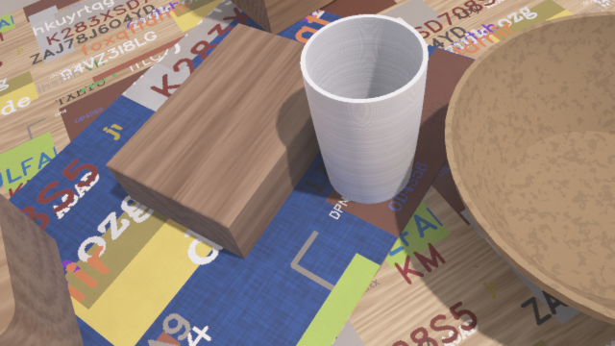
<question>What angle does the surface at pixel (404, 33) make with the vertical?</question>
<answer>1°.</answer>
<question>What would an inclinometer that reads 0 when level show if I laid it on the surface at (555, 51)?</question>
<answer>65°.</answer>
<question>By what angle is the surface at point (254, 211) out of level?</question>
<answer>90°.</answer>
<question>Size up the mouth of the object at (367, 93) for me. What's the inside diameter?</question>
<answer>5.5 centimetres.</answer>
